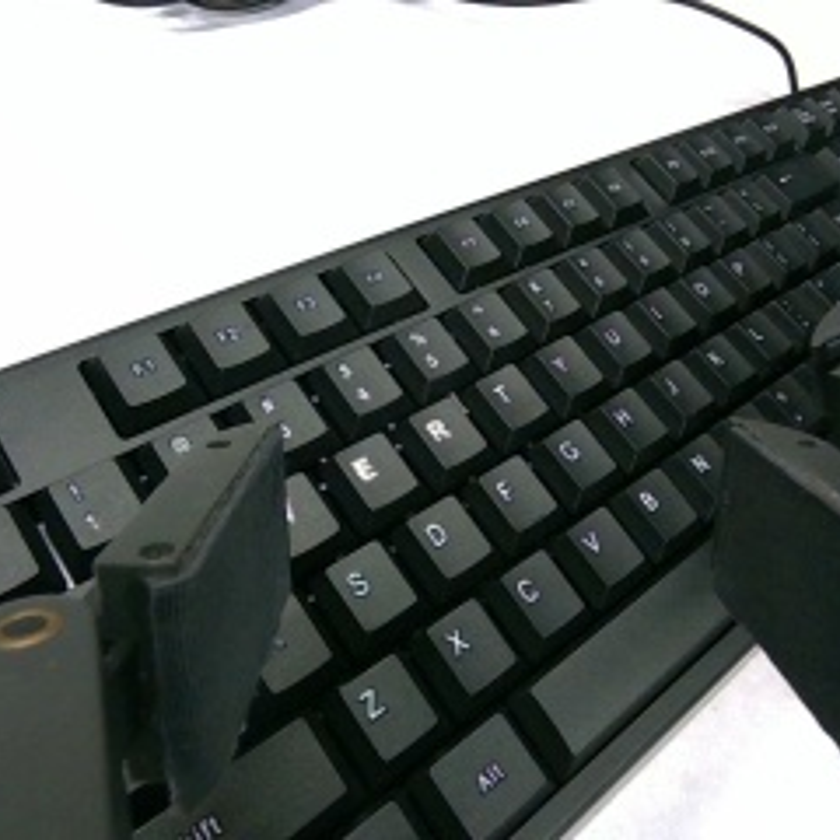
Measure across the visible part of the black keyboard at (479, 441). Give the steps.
True size ≈ 13.2 cm
Edges: (404, 230), (602, 787)
Size in pixels = √((602 - 404)² + (787 - 230)²) = 591 px
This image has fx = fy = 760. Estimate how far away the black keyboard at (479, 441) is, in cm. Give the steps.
Depth = focal length · true size / size in pixels = 760 · 13.2 / 591 = 17.0 cm
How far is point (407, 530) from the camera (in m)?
0.148
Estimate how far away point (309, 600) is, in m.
0.140
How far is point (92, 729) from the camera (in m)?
0.056
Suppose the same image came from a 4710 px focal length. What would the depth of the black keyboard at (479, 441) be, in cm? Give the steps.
Depth = focal length · true size / size in pixels = 4710 · 13.2 / 591 = 105.2 cm
